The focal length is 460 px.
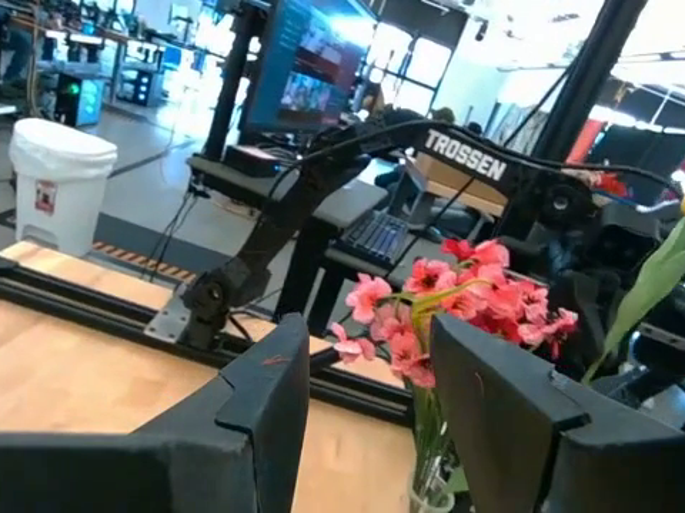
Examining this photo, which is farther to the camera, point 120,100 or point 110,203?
point 120,100

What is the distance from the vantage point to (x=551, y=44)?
14.709ft

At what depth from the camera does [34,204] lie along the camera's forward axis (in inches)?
90.55

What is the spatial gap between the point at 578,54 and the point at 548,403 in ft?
2.032

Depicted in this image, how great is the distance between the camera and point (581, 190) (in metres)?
0.462

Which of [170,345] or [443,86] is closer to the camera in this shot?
[170,345]

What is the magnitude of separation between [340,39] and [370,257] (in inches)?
25.77

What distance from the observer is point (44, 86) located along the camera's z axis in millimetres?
4338

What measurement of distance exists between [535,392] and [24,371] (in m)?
0.670

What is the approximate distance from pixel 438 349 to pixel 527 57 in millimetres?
5184

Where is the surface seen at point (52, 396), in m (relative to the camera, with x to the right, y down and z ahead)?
(-0.354, 0.171, 0.544)

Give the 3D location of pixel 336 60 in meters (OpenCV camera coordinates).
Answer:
(-0.020, -0.580, 1.371)

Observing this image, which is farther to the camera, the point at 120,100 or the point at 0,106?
the point at 120,100

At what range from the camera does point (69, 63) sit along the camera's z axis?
4.518 metres

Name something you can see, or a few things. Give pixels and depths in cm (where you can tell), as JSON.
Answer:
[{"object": "white bin", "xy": [56, 178], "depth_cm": 219.8}, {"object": "clear vase", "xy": [435, 489]}]

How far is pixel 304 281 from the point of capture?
1.205 meters

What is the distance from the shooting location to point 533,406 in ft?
0.210

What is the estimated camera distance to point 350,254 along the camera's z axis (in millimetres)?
1205
